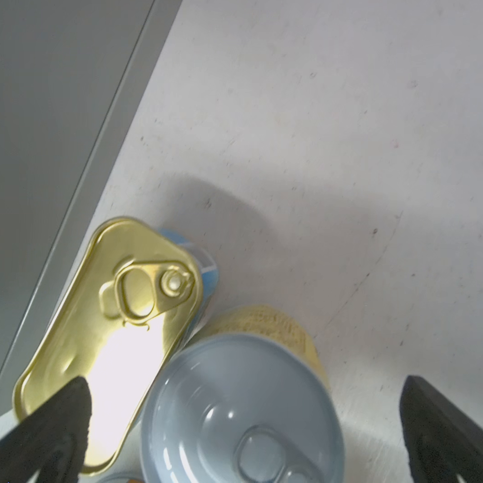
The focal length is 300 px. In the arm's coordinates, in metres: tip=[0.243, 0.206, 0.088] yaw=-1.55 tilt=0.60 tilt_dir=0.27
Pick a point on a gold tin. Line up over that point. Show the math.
Gold tin: at (127, 311)
Going straight down, the gripper lands at: (248, 380)
Gap right in the image ≈ -0.053 m
Gap up in the image ≈ 0.020 m
Image right, in the arm's axes = (cos(yaw), sin(yaw)) = (cos(-1.55), sin(-1.55)) = (0.021, -1.000)
Image up, in the arm's axes = (-sin(yaw), cos(yaw)) = (1.000, 0.021)
Move = gap right × image right + gap up × image up = -0.053 × (0.021, -1.000) + 0.020 × (1.000, 0.021) = (0.019, 0.053) m
Target = tip + move = (0.243, 0.206) + (0.019, 0.053) = (0.262, 0.259) m
Length of the move = √(0.019² + 0.053²) = 0.056 m
Already lined up (within 0.02 m)? 0.056 ≥ 0.02, so no
